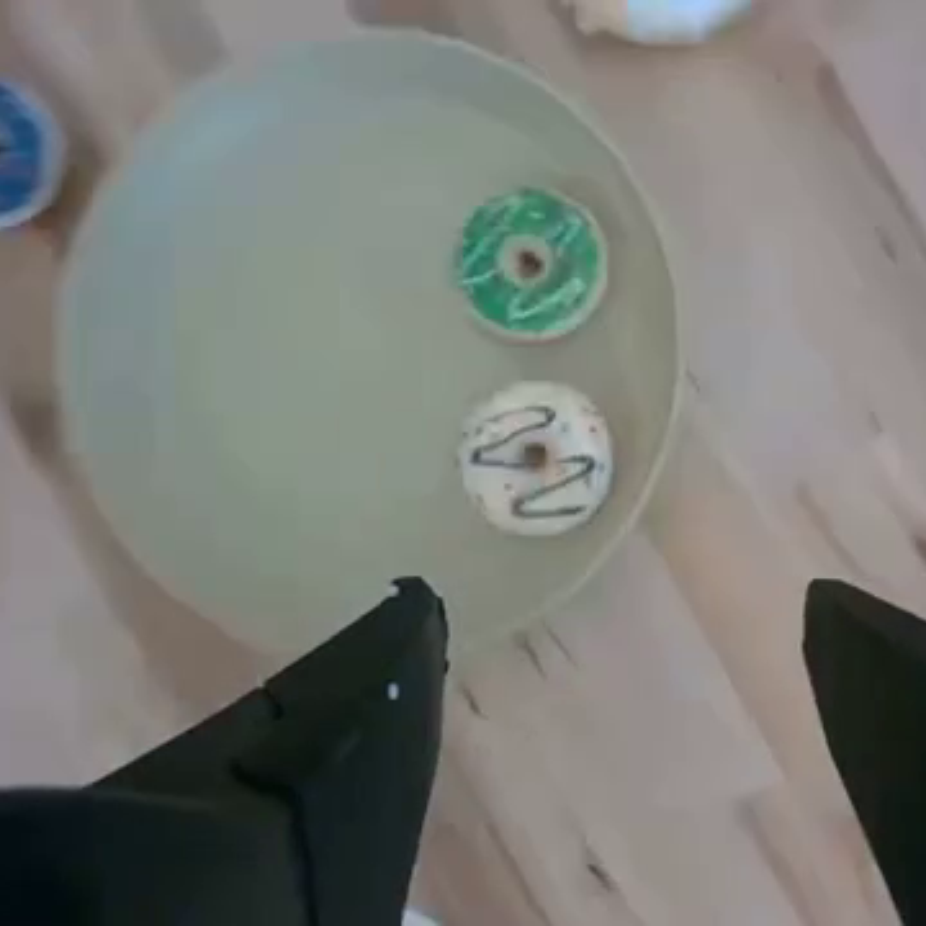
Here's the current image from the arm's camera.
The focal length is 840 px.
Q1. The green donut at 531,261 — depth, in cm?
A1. 26.1 cm

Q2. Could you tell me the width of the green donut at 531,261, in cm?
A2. 4.7 cm

